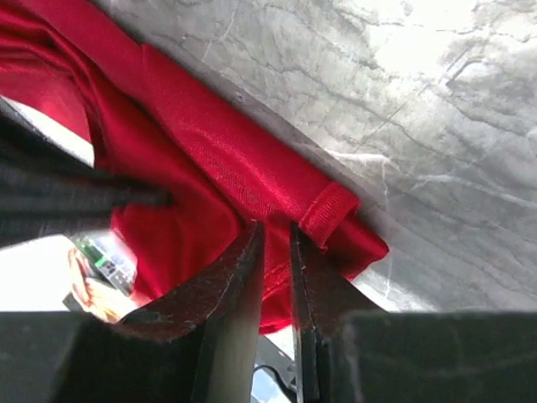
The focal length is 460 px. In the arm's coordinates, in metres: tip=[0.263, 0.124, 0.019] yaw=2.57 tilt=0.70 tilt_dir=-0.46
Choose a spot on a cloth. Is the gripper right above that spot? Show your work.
Cloth: pixel (1, 24)
Where the gripper would land: (275, 235)
Error right in the picture ≈ -0.127 m
Error up in the picture ≈ 0.029 m
Picture right, in the arm's axes = (cos(yaw), sin(yaw)) = (cos(2.57), sin(2.57)) = (-0.841, 0.541)
Picture up, in the arm's axes = (-sin(yaw), cos(yaw)) = (-0.541, -0.841)
Move = error right × picture right + error up × picture up = -0.127 × (-0.841, 0.541) + 0.029 × (-0.541, -0.841) = (0.091, -0.093) m
Goal = tip + move = (0.263, 0.124) + (0.091, -0.093) = (0.354, 0.031) m
Length of the move = √(0.091² + (-0.093)²) = 0.130 m
Lined up (within 0.02 m)? 0.130 ≥ 0.02, so no
